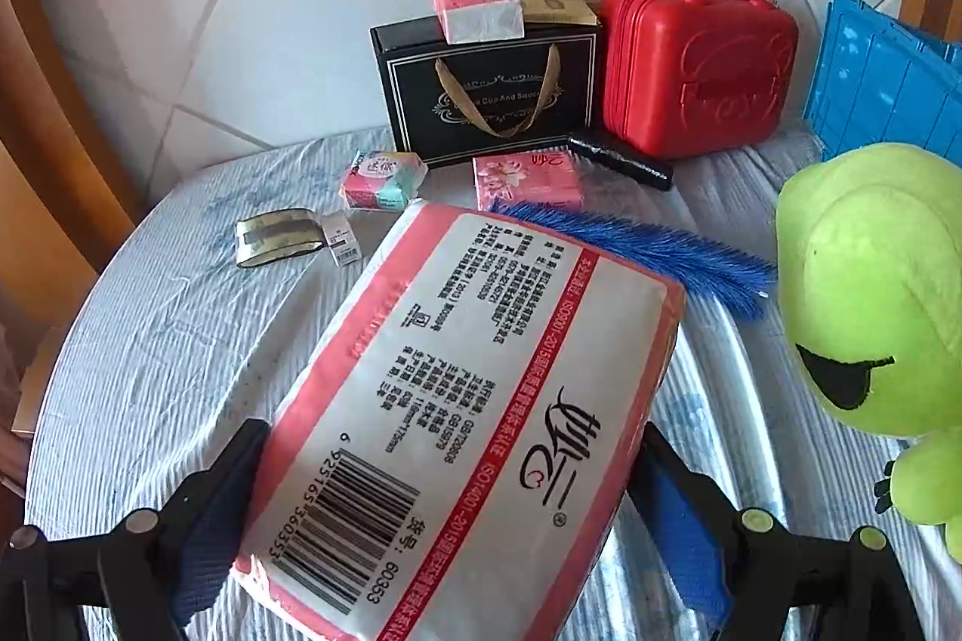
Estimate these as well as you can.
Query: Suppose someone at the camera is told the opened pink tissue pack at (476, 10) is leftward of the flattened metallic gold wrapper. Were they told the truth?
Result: no
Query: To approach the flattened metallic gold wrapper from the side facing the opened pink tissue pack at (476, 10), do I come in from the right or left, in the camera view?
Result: right
